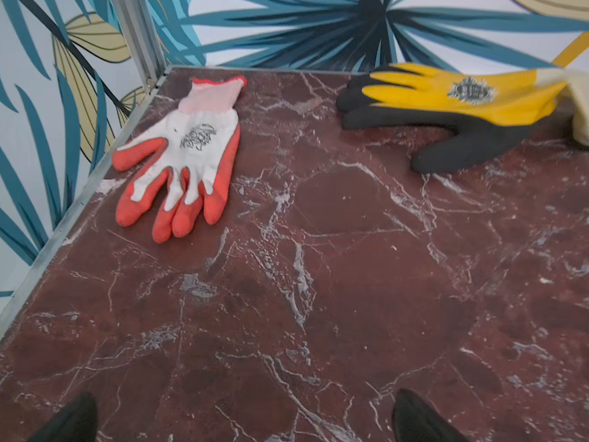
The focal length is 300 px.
(1) What's the depth to the spot at pixel column 106, row 54?
Solution: 36.1 cm
(2) Please determine how far apart the spot at pixel column 223, row 279 and the spot at pixel column 372, row 370 are.
Solution: 12.1 cm
(3) I want the depth gap: how far behind the spot at pixel column 372, row 370 is the spot at pixel column 493, row 171?
Solution: 10.2 cm
(4) How far is the spot at pixel column 157, row 345 from me, looking through this camera?
Solution: 20.4 cm
